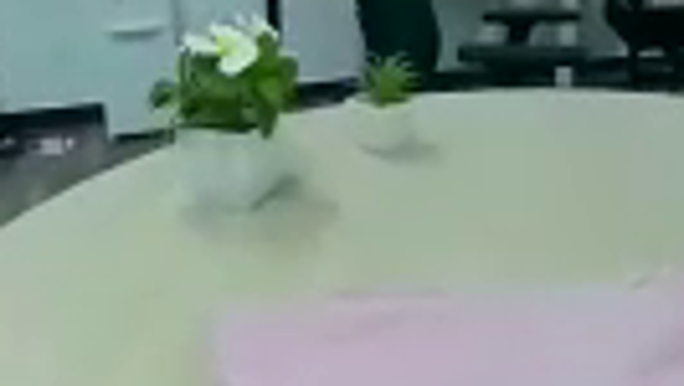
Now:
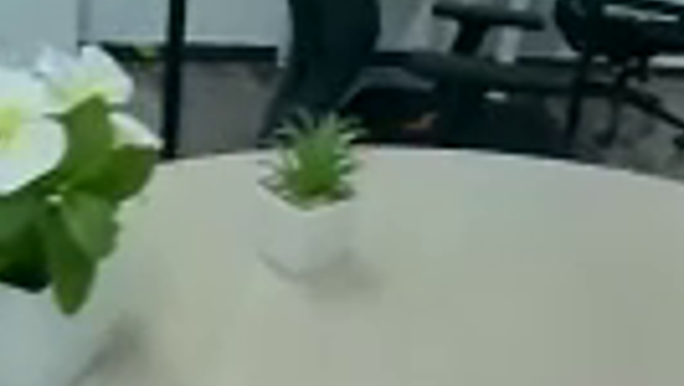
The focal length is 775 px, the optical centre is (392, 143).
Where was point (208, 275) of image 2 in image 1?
[328, 157]
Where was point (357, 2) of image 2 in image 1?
[418, 18]
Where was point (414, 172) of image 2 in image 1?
[457, 102]
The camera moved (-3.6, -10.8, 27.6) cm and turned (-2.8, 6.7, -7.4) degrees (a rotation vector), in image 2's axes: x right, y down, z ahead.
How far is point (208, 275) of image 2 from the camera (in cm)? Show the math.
Match in image 1: (328, 157)
Lens distortion: small
With the camera's turn undone = (328, 157) rotated by (2.8, -6.7, 7.4) degrees = (237, 105)
Parallax in y = 105 - 275 = -170 px
Pixels from centre = 105 - 143 = -38 px
Depth = (focal length * move down - pixels from centre * move ahead) / parallax = (775 * (-10.8) - (-38) * 27.6) / (-170) = (-8370 - (-1048.8)) / (-170) = -7321.2 / (-170) = 43.1 cm
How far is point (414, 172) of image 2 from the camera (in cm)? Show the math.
Match in image 1: (457, 102)
Lens distortion: small
With the camera's turn undone = (457, 102) rotated by (2.8, -6.7, 7.4) degrees = (374, 67)
Parallax in y = 67 - 172 = -105 px
Pixels from centre = 67 - 143 = -76 px
Depth = (focal length * move down - pixels from centre * move ahead) / parallax = (775 * (-10.8) - (-76) * 27.6) / (-105) = (-8370 - (-2097.6)) / (-105) = -6272.4 / (-105) = 59.7 cm
